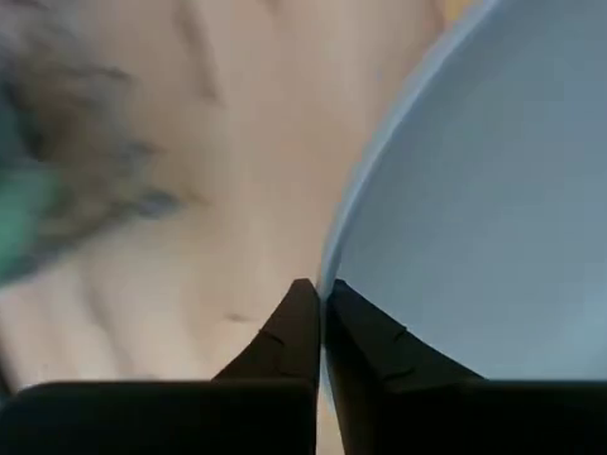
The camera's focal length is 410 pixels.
Q: What's the depth of the surface at (267, 255) in this frame? Round it.
A: 27 centimetres
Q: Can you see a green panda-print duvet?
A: no
Q: Where in the image can you see a pale blue plate?
A: (534, 190)
Q: what is distance of the surface at (569, 293) to the camera
Round it.
A: 15 centimetres
